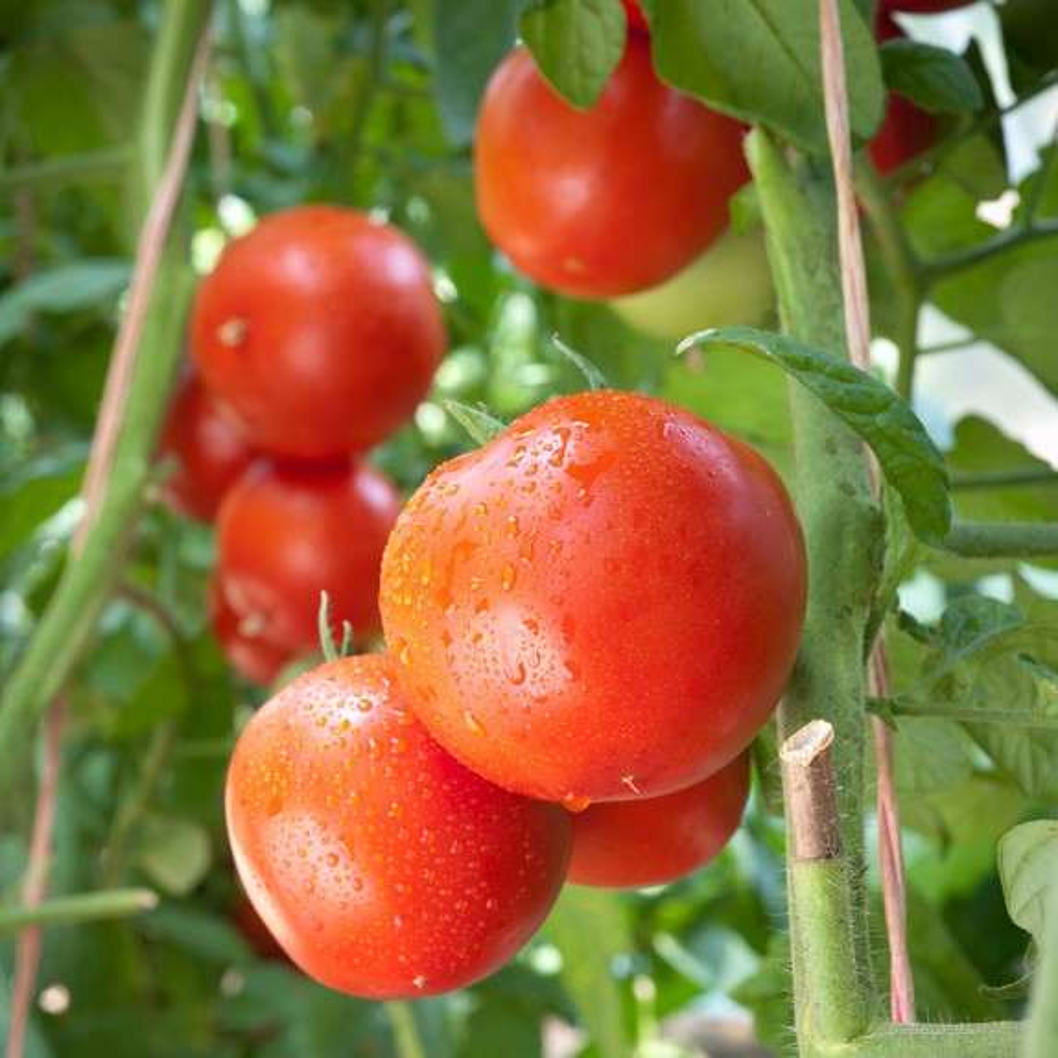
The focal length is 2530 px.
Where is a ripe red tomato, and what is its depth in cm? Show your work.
Position in the image: (598, 601)
Edges: (402, 679), (793, 517)
Span in pixels = √((793 - 402)² + (679 - 517)²) = 423 px
Physical span ≈ 7.3 cm
Depth = focal length · physical span / span in pixels = 2530 · 7.3 / 423 = 43.7 cm
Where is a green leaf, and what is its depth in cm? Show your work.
Position in the image: (859, 417)
Edges: (728, 327), (950, 504)
Span in pixels = √((950 - 728)² + (504 - 327)²) = 284 px
Physical span ≈ 4.9 cm
Depth = focal length · physical span / span in pixels = 2530 · 4.9 / 284 = 43.7 cm
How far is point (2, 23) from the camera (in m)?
0.937
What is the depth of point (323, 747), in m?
0.476
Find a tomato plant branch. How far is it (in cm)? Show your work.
Position in the image: (828, 557)
Edges: (799, 159), (850, 1022)
Span in pixels = √((850 - 799)² + (1022 - 159)²) = 865 px
Physical span ≈ 16.5 cm
Depth = focal length · physical span / span in pixels = 2530 · 16.5 / 865 = 48.3 cm
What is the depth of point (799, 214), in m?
0.542
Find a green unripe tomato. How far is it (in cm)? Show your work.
Position in the image: (706, 292)
Edges: (627, 323), (767, 266)
Span in pixels = √((767 - 627)² + (323 - 266)²) = 151 px
Physical span ≈ 4.2 cm
Depth = focal length · physical span / span in pixels = 2530 · 4.2 / 151 = 70.4 cm
